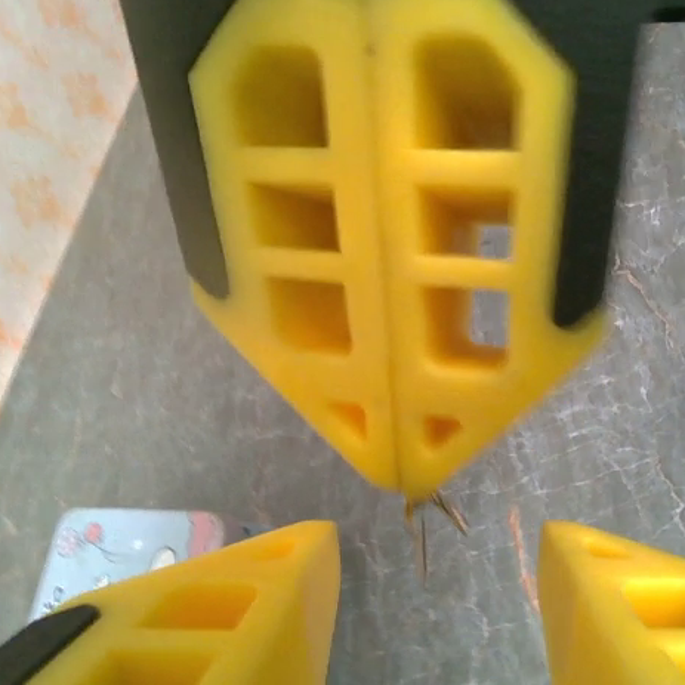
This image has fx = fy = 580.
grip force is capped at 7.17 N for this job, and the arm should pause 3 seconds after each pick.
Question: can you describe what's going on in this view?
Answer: yellow plastic gripper fingers with cutouts and black parts fill much of the view, and a few thin brownish strands stick out below the tip of the top pair. behind them is a grey surface with pale, vein-like lines. a pale flowered item sits at the lower left, and a cream area with an orange pattern is in the upper left corner.

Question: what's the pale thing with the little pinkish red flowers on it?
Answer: it looks like a light blue case or tin with a floral print, though only part of it shows.

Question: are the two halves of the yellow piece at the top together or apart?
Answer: they're pressed together, with just a thin seam between them.

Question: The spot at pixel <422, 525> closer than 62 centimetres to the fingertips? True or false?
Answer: True.

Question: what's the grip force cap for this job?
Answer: 7.17 N

